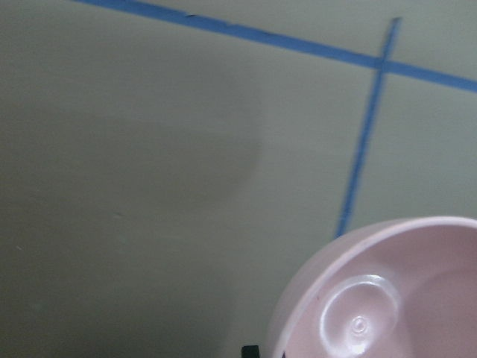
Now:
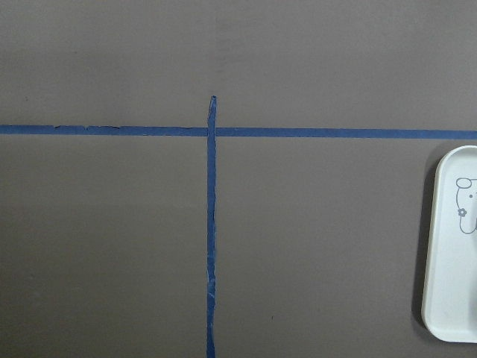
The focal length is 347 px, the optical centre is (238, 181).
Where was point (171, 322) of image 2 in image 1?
[283, 289]
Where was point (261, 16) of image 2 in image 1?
out of view
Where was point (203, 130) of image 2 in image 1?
[372, 61]
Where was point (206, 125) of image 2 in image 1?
[378, 55]
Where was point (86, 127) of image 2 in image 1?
[229, 25]
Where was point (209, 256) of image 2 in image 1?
[344, 218]
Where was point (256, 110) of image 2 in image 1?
[438, 49]
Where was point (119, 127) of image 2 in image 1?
[273, 34]
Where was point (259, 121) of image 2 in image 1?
[438, 63]
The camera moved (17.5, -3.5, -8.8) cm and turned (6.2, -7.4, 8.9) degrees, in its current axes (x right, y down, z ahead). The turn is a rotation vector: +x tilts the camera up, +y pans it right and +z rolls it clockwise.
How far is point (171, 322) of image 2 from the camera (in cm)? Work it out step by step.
In image 1: (283, 289)
Lens distortion: small
With the camera's turn undone = (283, 289) rotated by (-6.2, 7.4, -8.9) degrees = (353, 323)
Shift in x = 353 - 171 = 182 px
Pixels from centre = 353 - 238 = 115 px
Depth = (focal length * move right - pixels from centre * move ahead) / shift = (347 * 17.5 - 115 * (-8.8)) / 182 = (6072.5 - (-1012)) / 182 = 7084.5 / 182 = 38.9 cm
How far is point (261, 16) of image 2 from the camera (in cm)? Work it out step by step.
In image 1: out of view, so can't triangulate
Depth by eye: about 37.1 cm
